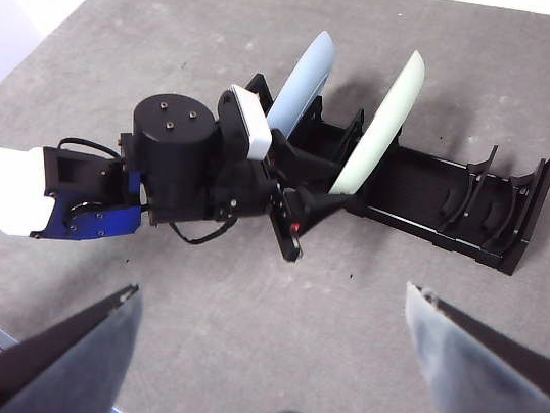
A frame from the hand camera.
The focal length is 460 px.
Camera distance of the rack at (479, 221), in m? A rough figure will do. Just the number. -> 0.55
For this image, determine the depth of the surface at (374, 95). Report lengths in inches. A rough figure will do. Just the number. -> 28
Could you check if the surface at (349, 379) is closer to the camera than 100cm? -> yes
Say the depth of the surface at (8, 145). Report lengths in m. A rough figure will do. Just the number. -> 0.79
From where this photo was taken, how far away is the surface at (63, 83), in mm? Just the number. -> 851
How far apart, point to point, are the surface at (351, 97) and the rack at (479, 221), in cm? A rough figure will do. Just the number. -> 27
